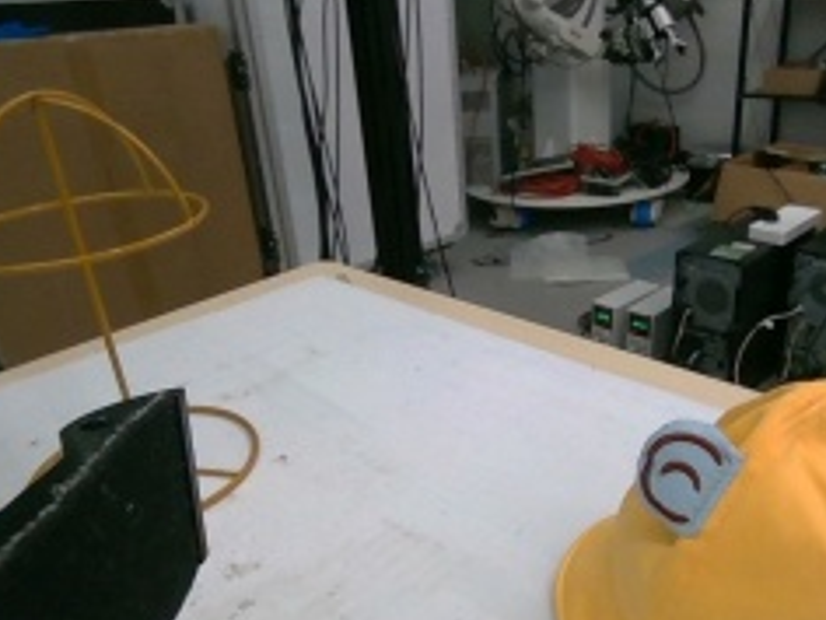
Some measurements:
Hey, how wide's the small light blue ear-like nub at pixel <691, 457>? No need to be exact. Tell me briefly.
3 centimeters wide.

